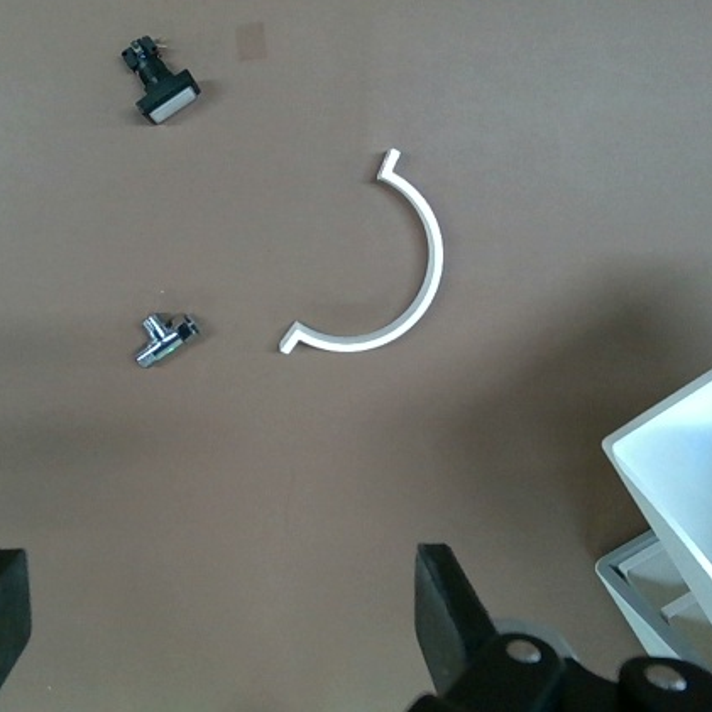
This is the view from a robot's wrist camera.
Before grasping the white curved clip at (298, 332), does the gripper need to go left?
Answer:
no
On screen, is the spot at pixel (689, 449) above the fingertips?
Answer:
Yes.
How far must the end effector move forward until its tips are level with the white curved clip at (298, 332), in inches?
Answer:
For the fingertips to be even with the white curved clip at (298, 332), the arm must advance 16.1 inches.
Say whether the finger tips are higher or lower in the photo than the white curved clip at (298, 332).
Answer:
In the photo, the finger tips appear lower than the white curved clip at (298, 332).
